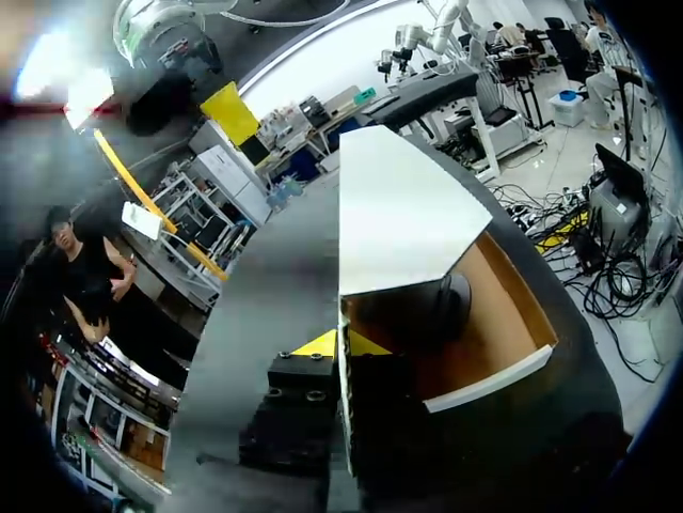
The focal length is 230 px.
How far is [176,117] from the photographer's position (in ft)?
10.071

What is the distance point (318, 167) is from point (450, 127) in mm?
2950

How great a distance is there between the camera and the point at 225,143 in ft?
12.940

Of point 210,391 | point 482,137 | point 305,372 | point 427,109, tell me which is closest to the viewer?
point 305,372

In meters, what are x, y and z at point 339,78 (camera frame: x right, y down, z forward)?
(-0.071, -3.444, 3.540)

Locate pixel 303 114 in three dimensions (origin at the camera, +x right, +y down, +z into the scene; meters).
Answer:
(-0.834, -2.856, 4.061)

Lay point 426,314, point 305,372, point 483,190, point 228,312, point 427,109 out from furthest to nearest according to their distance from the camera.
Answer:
point 427,109 > point 228,312 > point 483,190 > point 426,314 > point 305,372

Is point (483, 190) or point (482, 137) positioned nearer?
point (483, 190)

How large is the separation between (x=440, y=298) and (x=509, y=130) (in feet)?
5.728

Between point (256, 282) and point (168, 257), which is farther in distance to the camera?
point (168, 257)

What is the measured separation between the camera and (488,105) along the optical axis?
47.94 inches

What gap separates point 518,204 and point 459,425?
1.403 meters

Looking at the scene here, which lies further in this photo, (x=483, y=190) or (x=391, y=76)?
(x=391, y=76)

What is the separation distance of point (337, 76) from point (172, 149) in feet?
12.407

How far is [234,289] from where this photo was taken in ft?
1.806

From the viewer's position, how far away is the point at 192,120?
357.4 centimetres

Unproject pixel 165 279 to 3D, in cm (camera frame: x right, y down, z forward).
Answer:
(-254.7, 40.4, 248.5)

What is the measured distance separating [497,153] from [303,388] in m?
1.814

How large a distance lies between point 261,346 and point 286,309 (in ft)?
0.234

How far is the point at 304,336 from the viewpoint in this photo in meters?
0.268

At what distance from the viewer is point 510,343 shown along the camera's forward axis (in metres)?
0.118

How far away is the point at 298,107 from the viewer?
155.95 inches

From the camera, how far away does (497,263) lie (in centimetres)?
15.6
